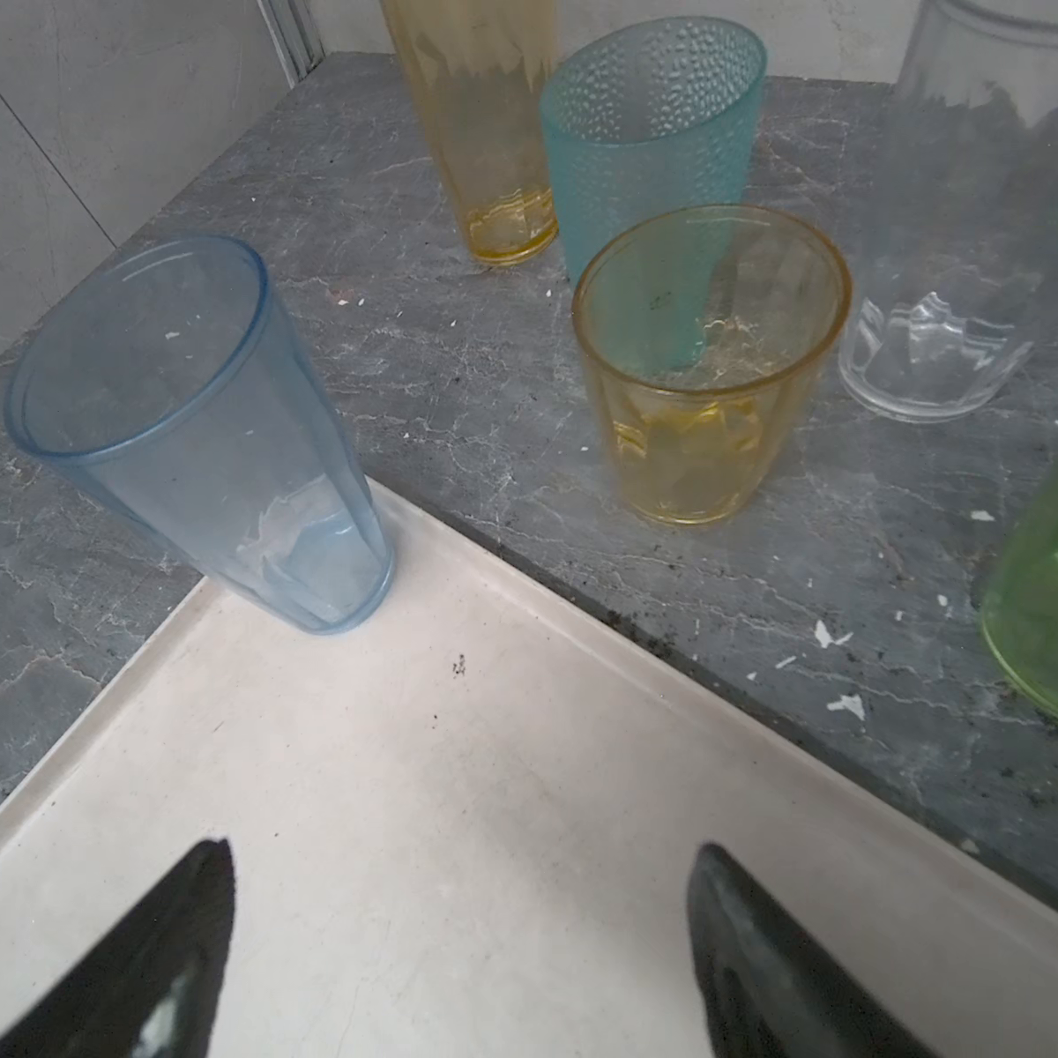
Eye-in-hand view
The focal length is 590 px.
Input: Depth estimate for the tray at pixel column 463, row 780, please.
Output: 22.3 centimeters
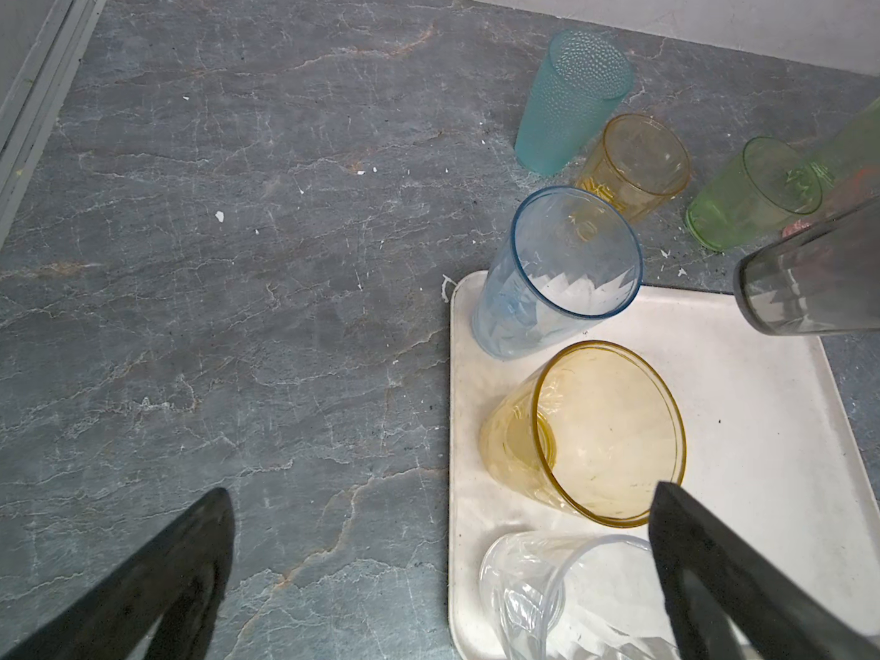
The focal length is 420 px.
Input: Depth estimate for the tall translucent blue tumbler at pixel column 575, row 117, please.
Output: 36.9 centimeters
